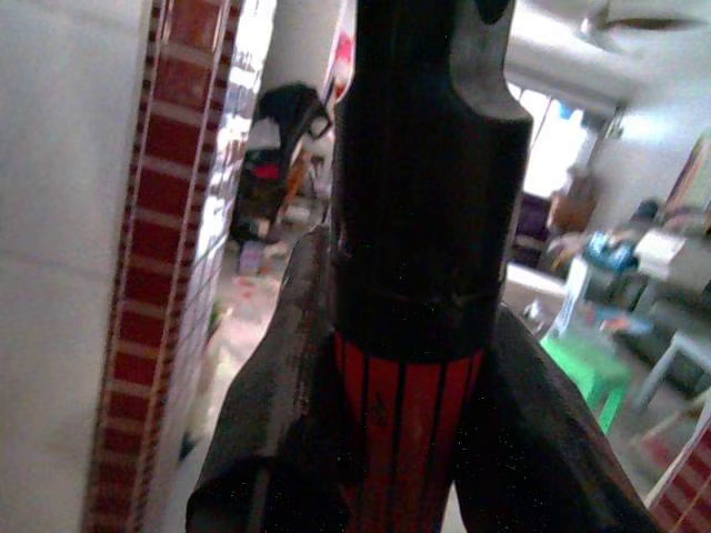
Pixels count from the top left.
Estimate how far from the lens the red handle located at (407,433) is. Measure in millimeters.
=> 63 mm.
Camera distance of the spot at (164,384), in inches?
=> 19.4 in.
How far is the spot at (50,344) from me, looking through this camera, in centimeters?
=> 48.5 cm.
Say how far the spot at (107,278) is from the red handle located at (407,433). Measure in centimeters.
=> 47.5 cm.
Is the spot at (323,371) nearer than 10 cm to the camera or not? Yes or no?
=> Yes.
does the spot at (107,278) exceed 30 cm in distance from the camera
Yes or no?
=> Yes.
